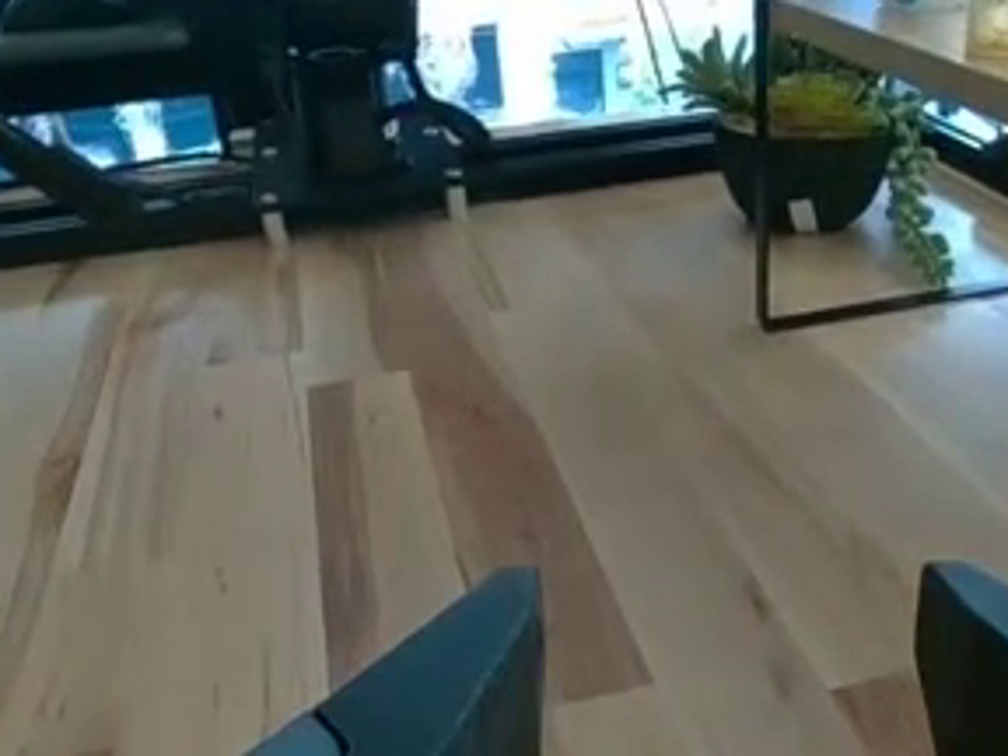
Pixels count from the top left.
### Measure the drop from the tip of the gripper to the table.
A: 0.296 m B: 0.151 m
B

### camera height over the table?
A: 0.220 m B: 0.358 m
A

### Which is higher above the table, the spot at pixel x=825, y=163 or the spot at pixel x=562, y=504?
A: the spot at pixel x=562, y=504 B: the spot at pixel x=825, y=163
B

